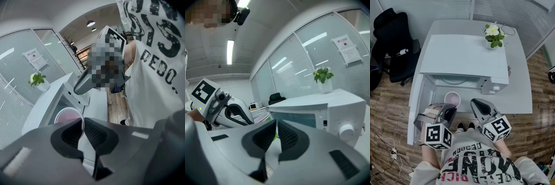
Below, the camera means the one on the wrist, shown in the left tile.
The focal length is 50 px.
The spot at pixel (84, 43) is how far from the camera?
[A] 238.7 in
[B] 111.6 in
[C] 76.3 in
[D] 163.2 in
[C]
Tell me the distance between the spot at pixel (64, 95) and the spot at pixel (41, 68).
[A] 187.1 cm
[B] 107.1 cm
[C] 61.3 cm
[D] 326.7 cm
[B]
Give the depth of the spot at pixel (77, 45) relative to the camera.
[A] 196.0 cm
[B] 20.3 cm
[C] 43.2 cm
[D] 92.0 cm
[A]
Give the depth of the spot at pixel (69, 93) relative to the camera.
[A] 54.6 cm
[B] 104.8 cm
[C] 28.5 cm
[C]
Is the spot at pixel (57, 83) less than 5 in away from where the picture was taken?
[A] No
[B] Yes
[A]
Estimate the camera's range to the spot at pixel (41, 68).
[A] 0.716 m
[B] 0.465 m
[A]
